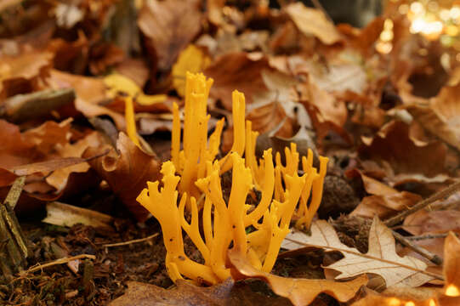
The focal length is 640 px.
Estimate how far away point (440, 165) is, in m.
0.324
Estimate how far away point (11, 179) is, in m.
0.257
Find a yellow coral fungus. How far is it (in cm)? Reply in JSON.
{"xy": [212, 195], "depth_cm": 21.9}
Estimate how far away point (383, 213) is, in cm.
28.2
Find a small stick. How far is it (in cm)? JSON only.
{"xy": [59, 262], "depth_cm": 24.4}
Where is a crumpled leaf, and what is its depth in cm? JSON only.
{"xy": [368, 261], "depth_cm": 24.1}
